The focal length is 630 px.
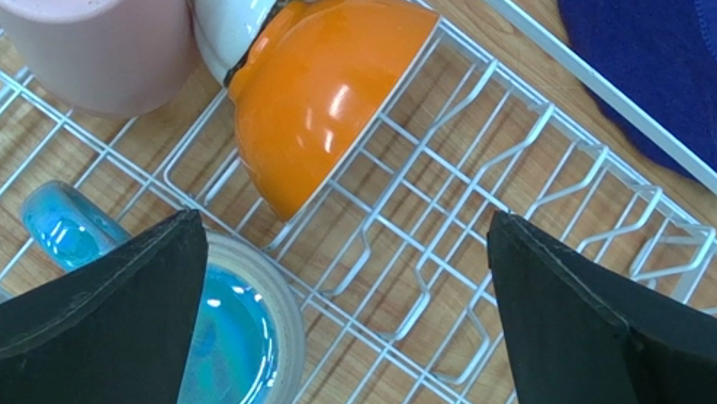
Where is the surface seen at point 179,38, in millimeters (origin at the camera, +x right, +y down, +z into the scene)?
(-81, -74, 275)

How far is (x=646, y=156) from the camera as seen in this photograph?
0.431 meters

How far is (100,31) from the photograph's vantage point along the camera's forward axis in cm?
21.3

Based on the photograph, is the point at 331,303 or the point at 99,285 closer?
the point at 99,285

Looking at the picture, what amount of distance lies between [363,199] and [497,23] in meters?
0.153

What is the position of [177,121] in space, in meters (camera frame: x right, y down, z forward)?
(-0.109, -0.049, 0.371)

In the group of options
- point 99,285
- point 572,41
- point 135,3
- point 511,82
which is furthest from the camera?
point 572,41

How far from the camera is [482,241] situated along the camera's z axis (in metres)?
0.409

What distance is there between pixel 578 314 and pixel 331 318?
0.299 m

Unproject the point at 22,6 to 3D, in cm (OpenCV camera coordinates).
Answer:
(-10.8, -6.3, 19.4)

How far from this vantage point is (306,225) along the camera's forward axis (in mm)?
386

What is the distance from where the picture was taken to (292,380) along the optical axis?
22.8 cm

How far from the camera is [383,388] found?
39.6cm

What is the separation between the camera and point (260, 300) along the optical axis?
8.73 inches

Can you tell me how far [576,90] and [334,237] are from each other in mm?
199

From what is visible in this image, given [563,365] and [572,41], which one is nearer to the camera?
[563,365]

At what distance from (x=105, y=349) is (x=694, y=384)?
7.5cm

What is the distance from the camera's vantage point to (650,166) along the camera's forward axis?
1.438 ft

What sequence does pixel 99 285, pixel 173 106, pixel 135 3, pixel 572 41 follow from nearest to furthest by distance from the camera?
pixel 99 285 → pixel 135 3 → pixel 173 106 → pixel 572 41

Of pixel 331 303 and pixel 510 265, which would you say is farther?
pixel 331 303

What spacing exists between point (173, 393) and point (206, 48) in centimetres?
20.0

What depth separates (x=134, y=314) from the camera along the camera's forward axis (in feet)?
0.338

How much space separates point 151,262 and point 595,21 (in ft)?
1.270
